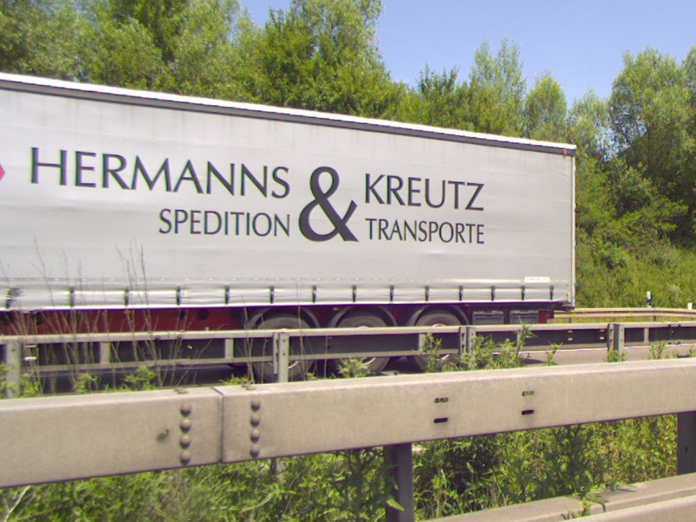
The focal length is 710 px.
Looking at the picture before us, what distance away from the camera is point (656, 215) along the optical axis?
3359cm

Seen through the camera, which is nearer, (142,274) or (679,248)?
(142,274)

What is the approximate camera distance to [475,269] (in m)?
12.3

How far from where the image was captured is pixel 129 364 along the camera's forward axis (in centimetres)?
372

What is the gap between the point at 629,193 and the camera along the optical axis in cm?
3413

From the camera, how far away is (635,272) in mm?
29678

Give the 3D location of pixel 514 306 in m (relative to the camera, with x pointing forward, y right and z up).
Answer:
(12.60, 3.02, -0.79)

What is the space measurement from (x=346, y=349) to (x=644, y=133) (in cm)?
3589

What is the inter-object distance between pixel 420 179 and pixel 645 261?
77.3 feet

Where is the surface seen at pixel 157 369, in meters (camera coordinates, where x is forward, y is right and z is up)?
(3.69, -0.93, -0.52)

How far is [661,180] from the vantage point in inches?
1365

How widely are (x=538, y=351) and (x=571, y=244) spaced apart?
905 cm

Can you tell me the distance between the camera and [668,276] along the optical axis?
30659mm

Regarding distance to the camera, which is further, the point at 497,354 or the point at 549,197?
the point at 549,197

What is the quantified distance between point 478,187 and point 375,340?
26.4 ft

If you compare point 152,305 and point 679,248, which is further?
point 679,248

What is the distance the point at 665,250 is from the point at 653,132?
5877mm

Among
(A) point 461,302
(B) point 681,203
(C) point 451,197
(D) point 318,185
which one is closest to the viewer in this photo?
(D) point 318,185

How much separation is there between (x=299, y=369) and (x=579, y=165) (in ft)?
35.0

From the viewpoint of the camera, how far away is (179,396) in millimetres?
9262

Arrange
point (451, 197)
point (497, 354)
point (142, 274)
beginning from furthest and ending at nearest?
point (451, 197)
point (142, 274)
point (497, 354)

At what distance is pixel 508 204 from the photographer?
12.6 m

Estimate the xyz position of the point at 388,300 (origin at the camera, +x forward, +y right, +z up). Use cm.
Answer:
(1201, 70, -64)
